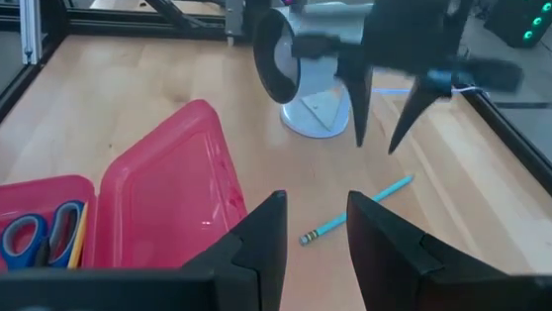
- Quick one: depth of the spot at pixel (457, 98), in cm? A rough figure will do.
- 56 cm
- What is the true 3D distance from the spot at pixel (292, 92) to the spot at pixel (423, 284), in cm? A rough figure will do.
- 33 cm
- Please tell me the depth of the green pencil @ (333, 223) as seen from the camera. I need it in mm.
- 348 mm
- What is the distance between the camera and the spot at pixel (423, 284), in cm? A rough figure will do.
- 6 cm
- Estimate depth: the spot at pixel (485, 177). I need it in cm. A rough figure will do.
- 43 cm
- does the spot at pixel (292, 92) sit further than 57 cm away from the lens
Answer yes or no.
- No
